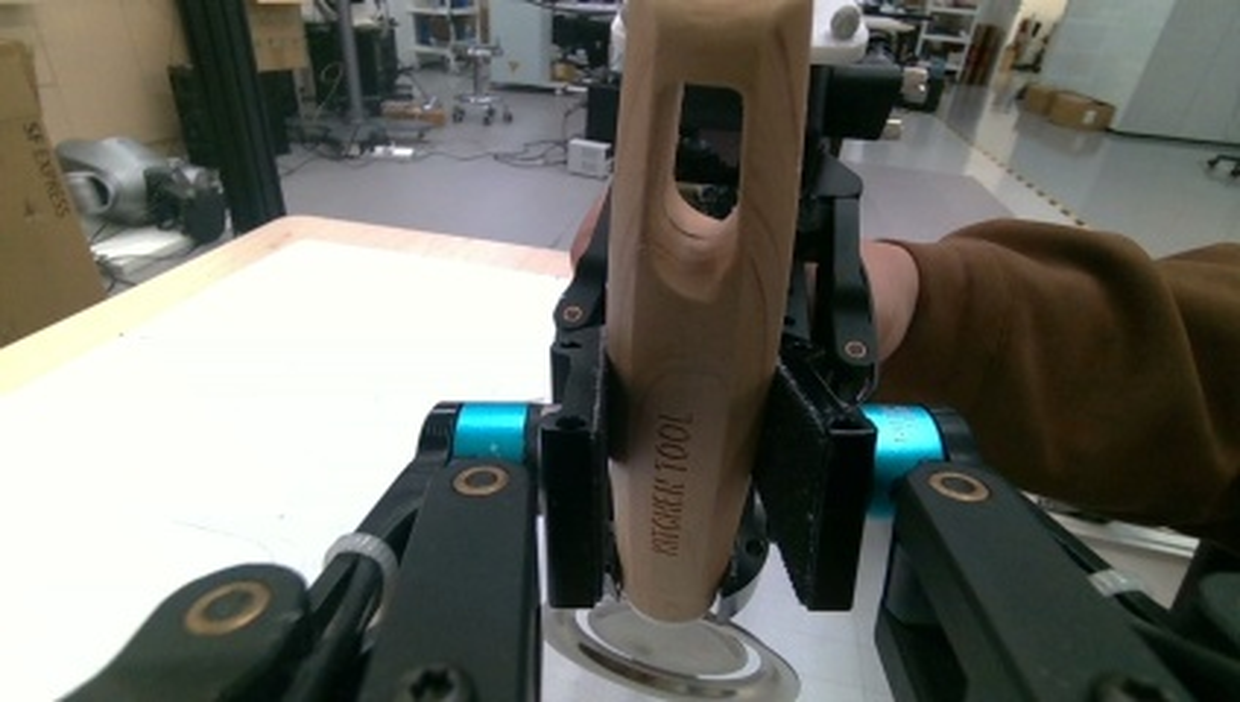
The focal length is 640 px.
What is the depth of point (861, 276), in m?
0.181
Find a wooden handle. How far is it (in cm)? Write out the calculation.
Location: (694, 267)
Endpoints: (609, 300), (781, 313)
Size in pixels = √((781 - 609)² + (313 - 300)²) = 172 px
Real size ≈ 2.3 cm
Distance from the camera = focal length · real size / size in pixels = 640 · 2.3 / 172 = 8.6 cm
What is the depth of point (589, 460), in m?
0.078
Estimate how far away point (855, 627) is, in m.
0.279
